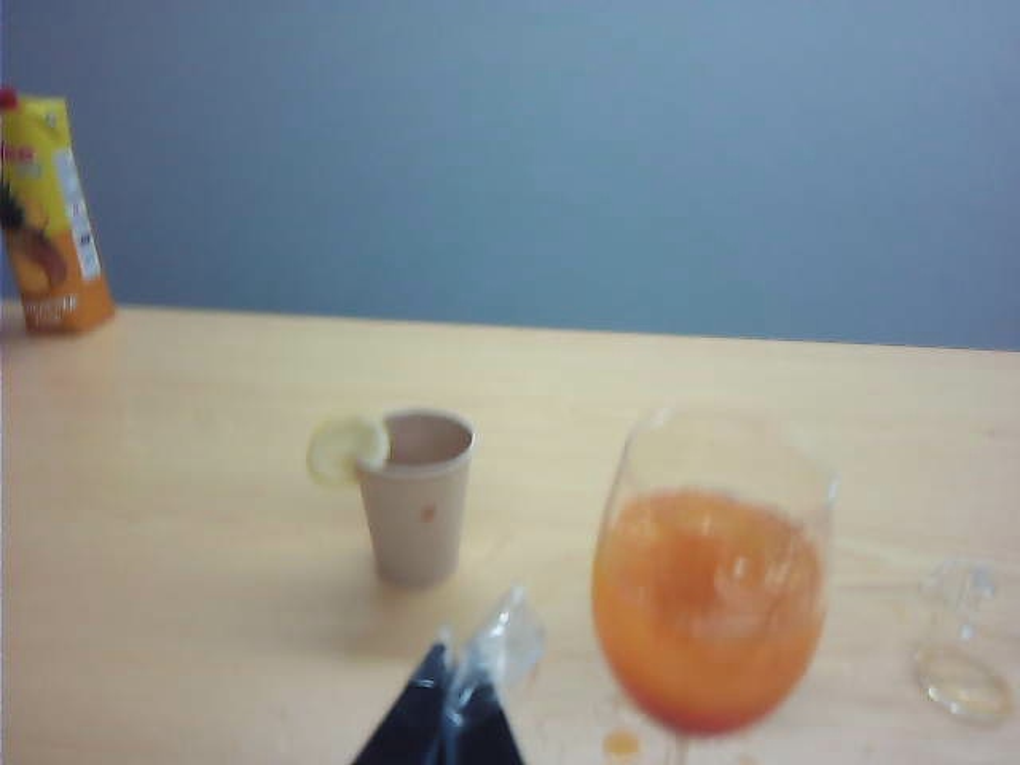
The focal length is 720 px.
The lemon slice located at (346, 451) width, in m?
Something like 0.046 metres.
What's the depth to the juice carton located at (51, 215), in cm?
Depth: 73.6 centimetres.
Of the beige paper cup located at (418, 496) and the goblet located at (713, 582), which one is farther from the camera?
Probably the beige paper cup.
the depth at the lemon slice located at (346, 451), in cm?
It's about 41.5 centimetres away.
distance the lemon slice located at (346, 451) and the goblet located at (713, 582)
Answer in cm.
About 24.9 centimetres.
